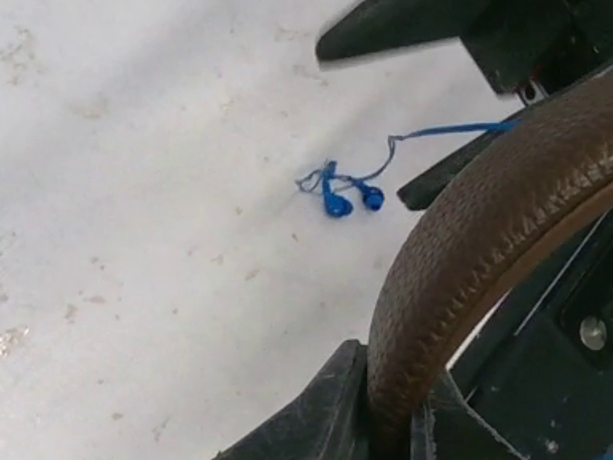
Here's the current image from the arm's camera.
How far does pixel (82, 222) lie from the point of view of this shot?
roughly 17.7 inches

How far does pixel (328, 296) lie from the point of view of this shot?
roughly 19.5 inches

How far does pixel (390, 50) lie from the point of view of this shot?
roughly 10.4 inches

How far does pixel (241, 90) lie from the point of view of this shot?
roughly 20.0 inches

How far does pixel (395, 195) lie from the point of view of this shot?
roughly 21.0 inches

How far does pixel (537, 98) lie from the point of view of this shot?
roughly 11.0 inches

